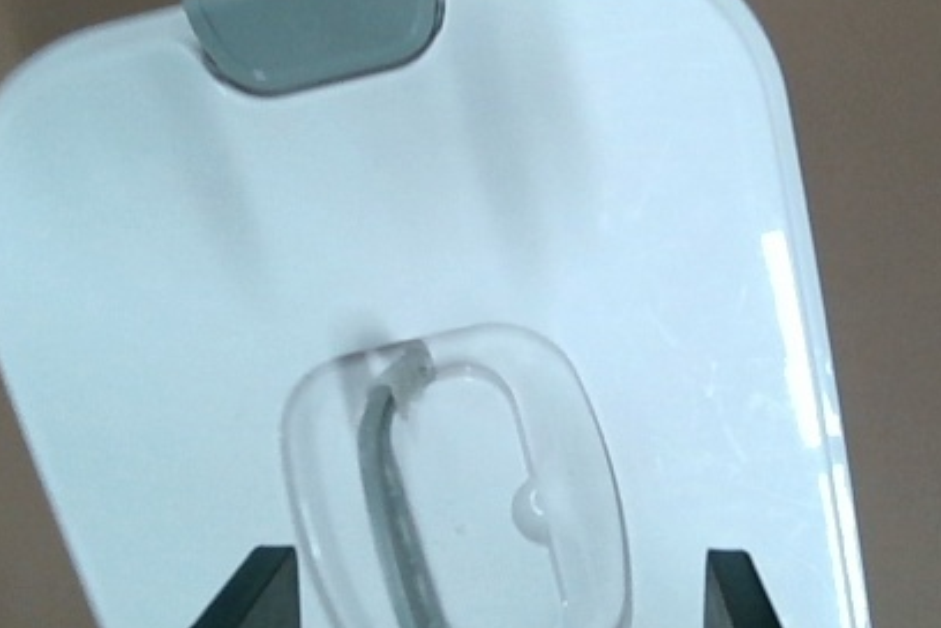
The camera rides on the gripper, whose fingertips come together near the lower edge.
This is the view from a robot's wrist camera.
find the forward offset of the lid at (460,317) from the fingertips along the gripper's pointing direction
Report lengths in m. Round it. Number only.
0.10
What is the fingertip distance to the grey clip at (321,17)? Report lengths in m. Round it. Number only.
0.15
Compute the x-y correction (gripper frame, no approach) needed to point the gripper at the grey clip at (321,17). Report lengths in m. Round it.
left: 0.05 and up: 0.12
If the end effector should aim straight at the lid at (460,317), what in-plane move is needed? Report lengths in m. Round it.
left: 0.02 and up: 0.04
